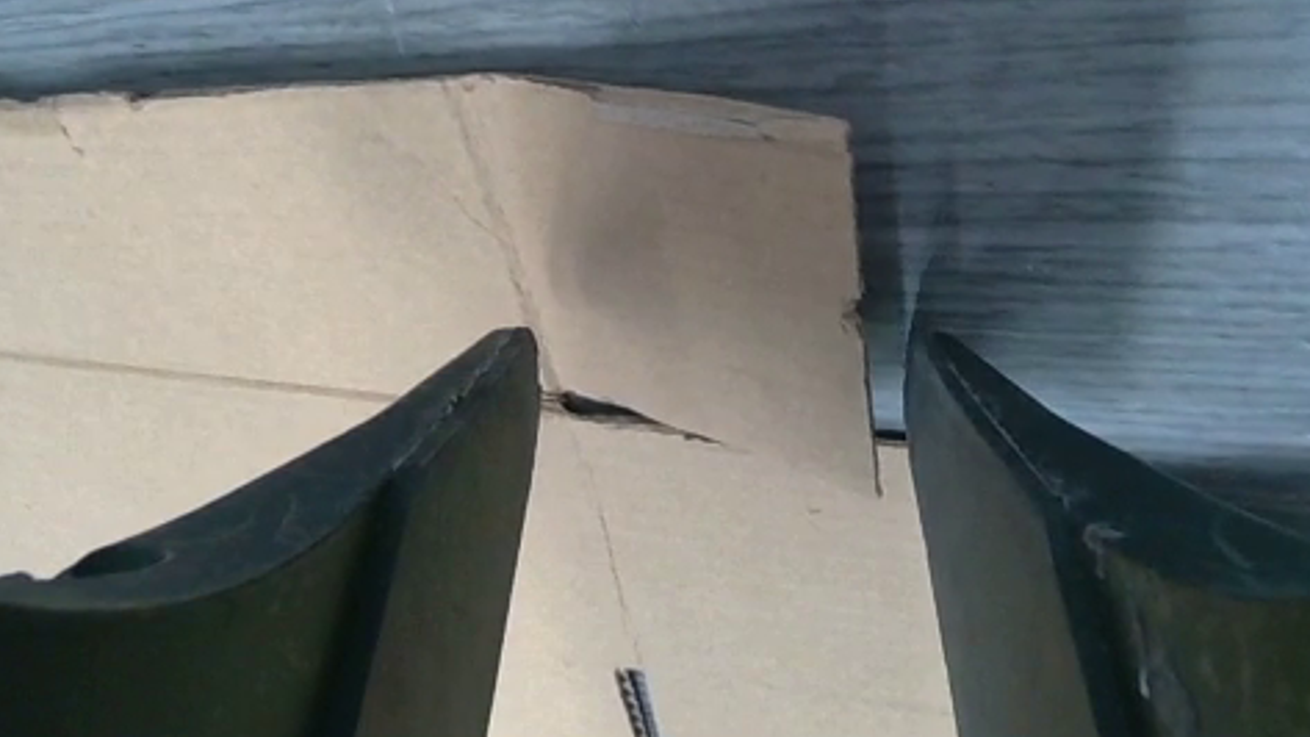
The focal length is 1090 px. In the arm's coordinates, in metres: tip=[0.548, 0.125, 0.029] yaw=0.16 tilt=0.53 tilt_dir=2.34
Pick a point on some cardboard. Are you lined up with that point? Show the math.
Cardboard: at (128, 300)
Spot straight below the gripper: (731, 314)
Error right in the image ≈ -0.120 m
Error up in the image ≈ -0.020 m
Image right, in the arm's axes = (cos(yaw), sin(yaw)) = (cos(0.16), sin(0.16)) = (0.987, 0.159)
Image up, in the arm's axes = (-sin(yaw), cos(yaw)) = (-0.159, 0.987)
Move = error right × image right + error up × image up = -0.120 × (0.987, 0.159) + (-0.020) × (-0.159, 0.987) = (-0.115, -0.039) m
New position = tip + move = (0.548, 0.125) + (-0.115, -0.039) = (0.433, 0.086) m
Distance to move = √((-0.115)² + (-0.039)²) = 0.121 m
Lined up (within 0.02 m)? 0.121 ≥ 0.02, so no
